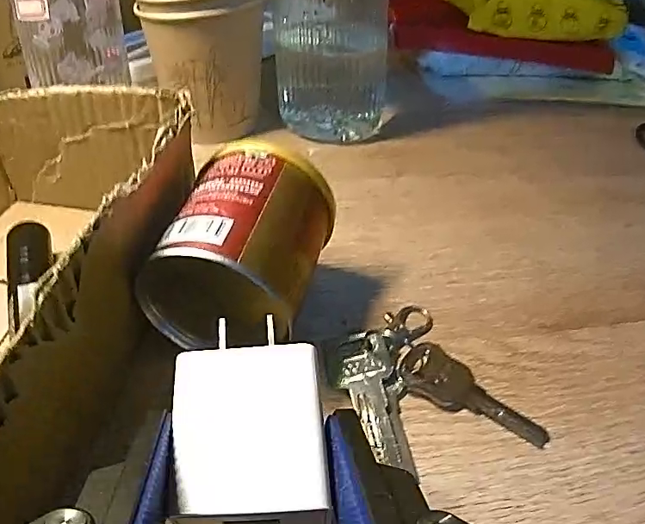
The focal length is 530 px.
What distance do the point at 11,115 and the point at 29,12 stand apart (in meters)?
0.063

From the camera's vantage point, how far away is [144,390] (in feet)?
0.576

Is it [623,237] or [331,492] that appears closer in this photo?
[331,492]

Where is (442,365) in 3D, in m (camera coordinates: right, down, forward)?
(0.044, 0.037, 0.186)

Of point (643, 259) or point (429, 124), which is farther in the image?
point (429, 124)

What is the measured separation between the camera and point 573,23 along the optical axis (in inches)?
13.29

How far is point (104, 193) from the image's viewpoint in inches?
9.18

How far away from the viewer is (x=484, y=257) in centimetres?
23.1

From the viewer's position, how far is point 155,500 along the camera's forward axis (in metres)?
0.086

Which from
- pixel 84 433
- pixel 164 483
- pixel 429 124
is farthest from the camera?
pixel 429 124

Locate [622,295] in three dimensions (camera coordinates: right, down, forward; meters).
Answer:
(0.139, 0.014, 0.217)

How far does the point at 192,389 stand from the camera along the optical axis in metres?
0.115

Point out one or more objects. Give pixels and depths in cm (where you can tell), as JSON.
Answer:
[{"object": "clear patterned glass", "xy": [66, 21]}, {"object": "wooden table", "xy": [644, 367], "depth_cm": 18.8}, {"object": "yellow pouch", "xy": [531, 5], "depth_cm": 32.9}]

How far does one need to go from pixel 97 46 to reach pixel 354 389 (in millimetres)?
220

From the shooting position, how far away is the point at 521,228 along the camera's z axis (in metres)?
0.247

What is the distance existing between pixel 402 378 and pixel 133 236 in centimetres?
10.3

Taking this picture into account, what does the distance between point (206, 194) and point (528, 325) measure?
0.442ft

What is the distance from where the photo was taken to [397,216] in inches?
9.85
